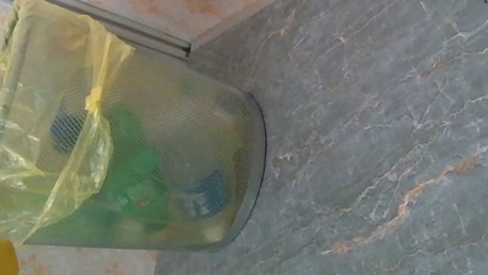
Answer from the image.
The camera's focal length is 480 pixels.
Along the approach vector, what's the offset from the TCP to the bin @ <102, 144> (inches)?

11.0 in

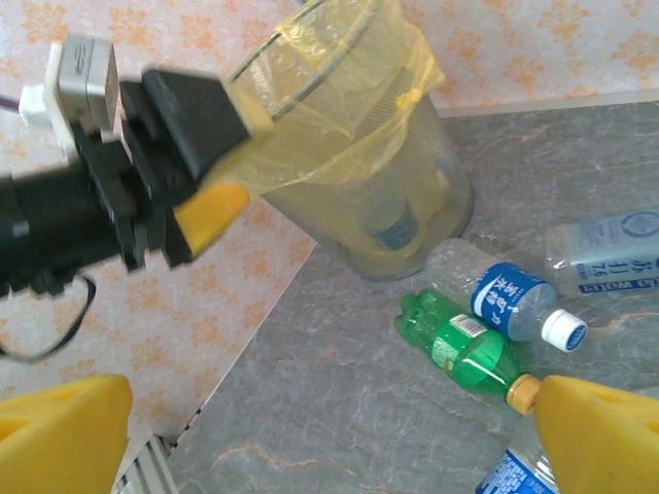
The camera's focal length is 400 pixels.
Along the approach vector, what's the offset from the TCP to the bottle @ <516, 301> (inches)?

8.7 in

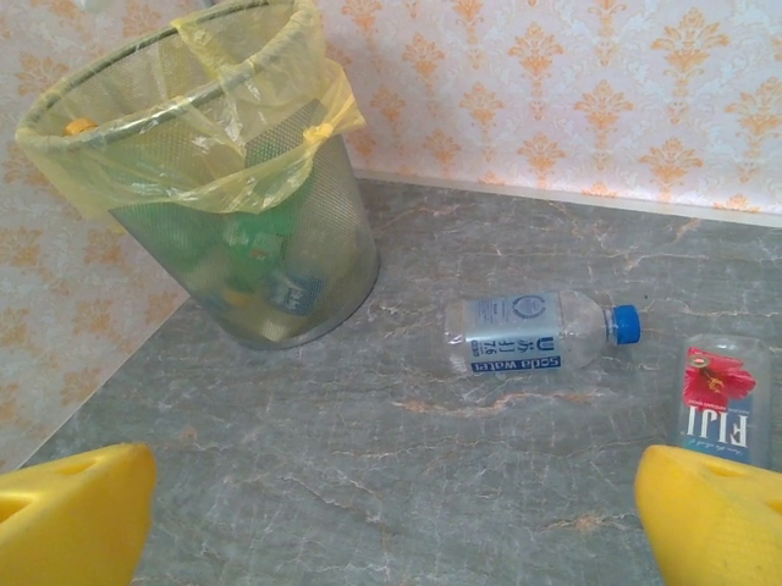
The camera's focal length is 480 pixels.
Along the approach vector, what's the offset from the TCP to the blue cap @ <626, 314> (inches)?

10.7 in

